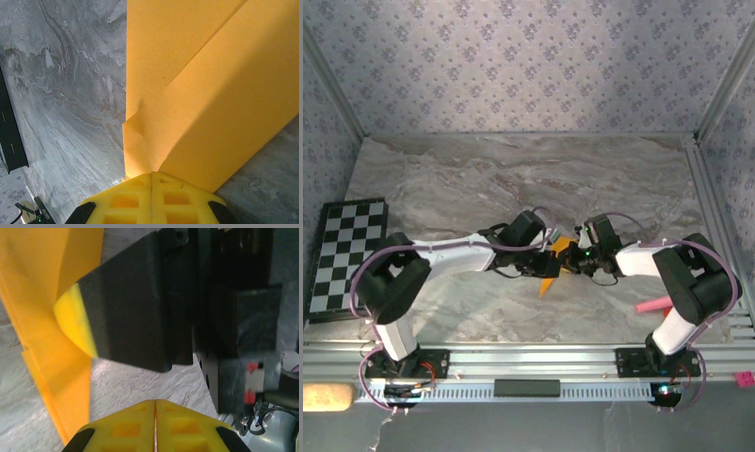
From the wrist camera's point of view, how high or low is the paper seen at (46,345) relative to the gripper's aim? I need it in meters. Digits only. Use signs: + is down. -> -0.023
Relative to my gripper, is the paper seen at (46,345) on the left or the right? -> left
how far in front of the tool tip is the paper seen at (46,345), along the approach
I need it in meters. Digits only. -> 0.026
